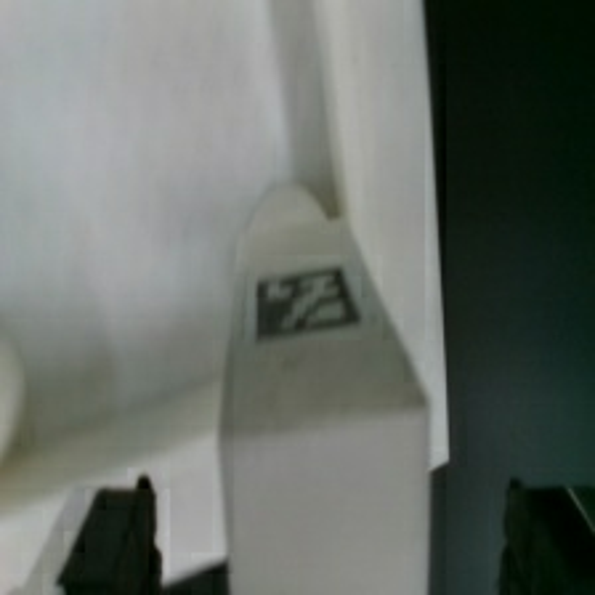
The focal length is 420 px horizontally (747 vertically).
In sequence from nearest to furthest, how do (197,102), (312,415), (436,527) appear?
(312,415)
(197,102)
(436,527)

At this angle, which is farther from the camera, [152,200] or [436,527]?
[436,527]

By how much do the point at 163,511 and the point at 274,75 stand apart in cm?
8.8

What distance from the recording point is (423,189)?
0.13 m

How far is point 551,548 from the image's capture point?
0.07 meters

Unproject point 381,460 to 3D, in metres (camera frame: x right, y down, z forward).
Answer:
(0.012, 0.014, 0.064)

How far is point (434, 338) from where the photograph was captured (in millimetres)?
135

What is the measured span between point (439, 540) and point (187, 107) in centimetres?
14.4

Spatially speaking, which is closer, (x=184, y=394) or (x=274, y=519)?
(x=274, y=519)

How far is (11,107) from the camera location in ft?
0.44

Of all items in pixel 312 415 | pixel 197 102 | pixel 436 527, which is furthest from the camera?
pixel 436 527

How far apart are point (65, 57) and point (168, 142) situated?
0.03 metres

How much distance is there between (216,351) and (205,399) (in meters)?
0.01

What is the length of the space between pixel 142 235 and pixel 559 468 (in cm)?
18.1

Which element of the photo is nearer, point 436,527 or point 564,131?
point 564,131

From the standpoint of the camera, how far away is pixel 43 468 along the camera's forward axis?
0.14m

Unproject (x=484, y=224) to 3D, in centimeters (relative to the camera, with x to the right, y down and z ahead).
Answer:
(7.0, -1.5, 16.2)

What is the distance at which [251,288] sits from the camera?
0.10 m

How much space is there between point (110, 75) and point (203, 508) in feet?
0.28

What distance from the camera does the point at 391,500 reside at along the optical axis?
0.215ft

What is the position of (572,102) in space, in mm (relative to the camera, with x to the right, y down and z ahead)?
(101, -40, 157)

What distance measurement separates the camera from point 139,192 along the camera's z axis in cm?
14.2

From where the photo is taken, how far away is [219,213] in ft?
0.48
